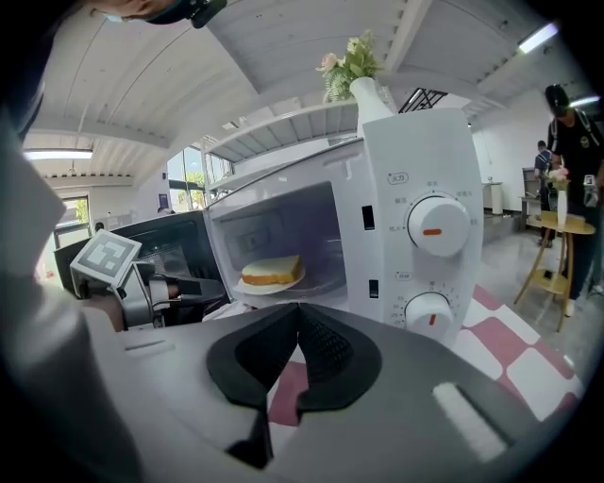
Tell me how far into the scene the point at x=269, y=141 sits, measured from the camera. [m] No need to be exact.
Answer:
The depth of the point at x=269, y=141 is 1.47 m.
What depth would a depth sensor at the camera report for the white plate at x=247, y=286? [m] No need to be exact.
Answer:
The photo places the white plate at x=247, y=286 at a depth of 0.28 m.
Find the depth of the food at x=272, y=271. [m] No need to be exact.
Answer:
Seen from the camera, the food at x=272, y=271 lies at a depth of 0.28 m.
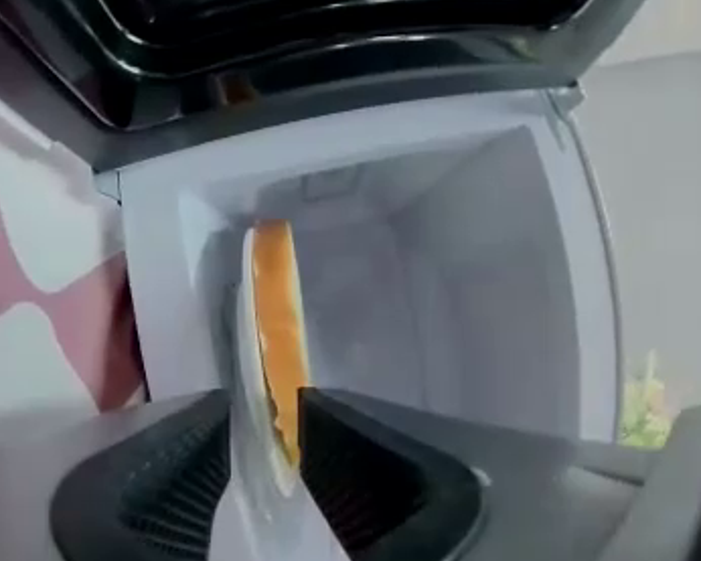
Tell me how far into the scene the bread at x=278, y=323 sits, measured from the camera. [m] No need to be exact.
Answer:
The depth of the bread at x=278, y=323 is 0.13 m.
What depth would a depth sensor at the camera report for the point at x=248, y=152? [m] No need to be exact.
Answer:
The photo places the point at x=248, y=152 at a depth of 0.12 m.
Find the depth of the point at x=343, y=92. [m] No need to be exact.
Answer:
Seen from the camera, the point at x=343, y=92 lies at a depth of 0.10 m.
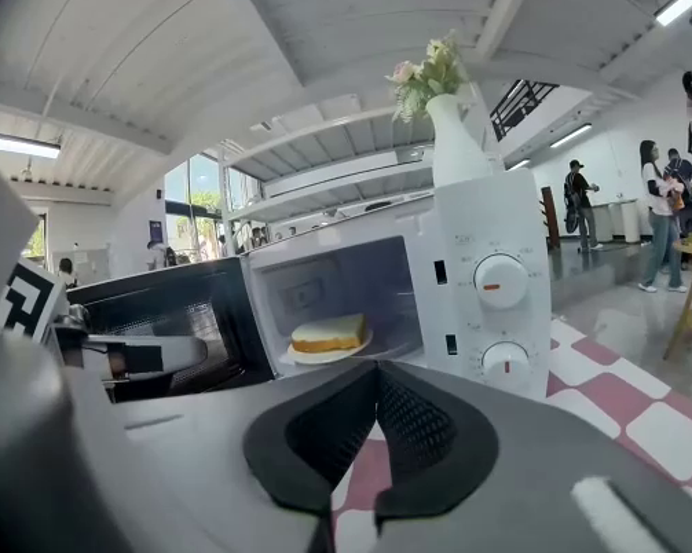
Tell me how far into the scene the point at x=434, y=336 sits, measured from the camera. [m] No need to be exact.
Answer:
The depth of the point at x=434, y=336 is 0.20 m.
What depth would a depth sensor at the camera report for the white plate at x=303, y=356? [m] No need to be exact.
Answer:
The photo places the white plate at x=303, y=356 at a depth of 0.33 m.
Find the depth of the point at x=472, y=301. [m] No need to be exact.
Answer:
Seen from the camera, the point at x=472, y=301 lies at a depth of 0.15 m.
